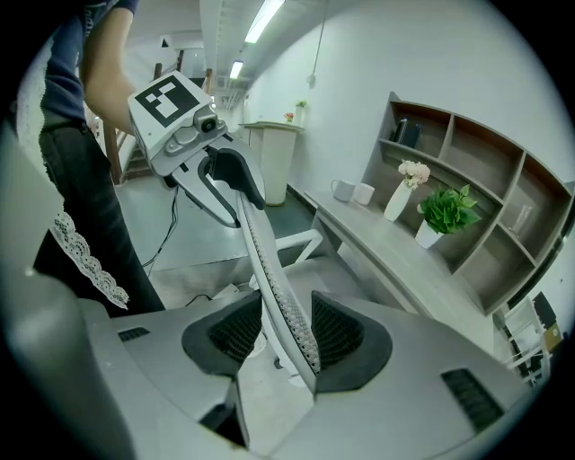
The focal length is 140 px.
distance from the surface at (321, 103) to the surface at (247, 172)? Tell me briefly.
Close to 134.1 centimeters.

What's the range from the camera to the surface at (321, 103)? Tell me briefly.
Depth: 94.1 centimeters.

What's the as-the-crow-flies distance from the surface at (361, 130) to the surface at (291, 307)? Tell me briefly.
Around 104.6 centimeters.

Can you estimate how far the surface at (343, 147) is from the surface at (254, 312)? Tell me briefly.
~110.9 centimeters

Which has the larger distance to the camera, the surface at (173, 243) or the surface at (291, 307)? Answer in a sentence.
It's the surface at (173, 243).

